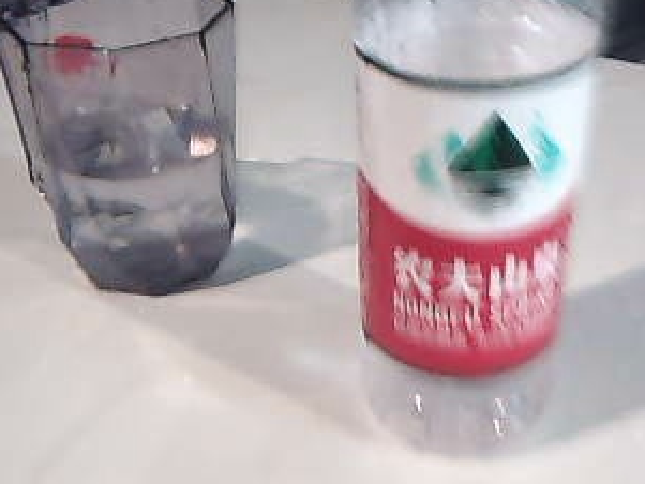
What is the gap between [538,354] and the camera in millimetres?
286

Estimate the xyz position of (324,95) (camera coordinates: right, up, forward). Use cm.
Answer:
(0.1, 8.0, 54.5)

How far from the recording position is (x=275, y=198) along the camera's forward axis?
1.472 feet

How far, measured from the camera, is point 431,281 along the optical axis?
262 mm

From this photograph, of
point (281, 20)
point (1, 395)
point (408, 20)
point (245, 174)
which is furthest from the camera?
point (281, 20)

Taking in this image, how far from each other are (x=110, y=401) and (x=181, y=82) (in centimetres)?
11.2

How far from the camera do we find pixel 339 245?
413 mm

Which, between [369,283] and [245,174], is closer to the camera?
[369,283]

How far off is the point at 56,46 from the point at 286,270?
12.7cm

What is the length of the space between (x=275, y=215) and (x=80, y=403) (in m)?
0.138

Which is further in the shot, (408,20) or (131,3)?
(131,3)

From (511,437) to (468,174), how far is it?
0.105 meters

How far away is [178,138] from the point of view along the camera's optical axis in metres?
0.352

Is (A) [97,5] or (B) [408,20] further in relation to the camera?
(A) [97,5]

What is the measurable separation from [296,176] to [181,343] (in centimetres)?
13.3

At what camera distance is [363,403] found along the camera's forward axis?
12.86 inches

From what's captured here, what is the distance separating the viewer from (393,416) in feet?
1.013

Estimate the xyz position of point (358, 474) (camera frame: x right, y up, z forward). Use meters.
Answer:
(0.011, -0.073, 0.299)

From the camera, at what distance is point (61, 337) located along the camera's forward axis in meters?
0.365

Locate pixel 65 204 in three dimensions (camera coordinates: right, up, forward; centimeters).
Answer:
(-9.5, 1.4, 36.8)

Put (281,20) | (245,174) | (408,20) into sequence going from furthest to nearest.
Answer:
(281,20) > (245,174) > (408,20)

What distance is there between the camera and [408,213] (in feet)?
0.831

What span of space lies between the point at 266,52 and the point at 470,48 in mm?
388
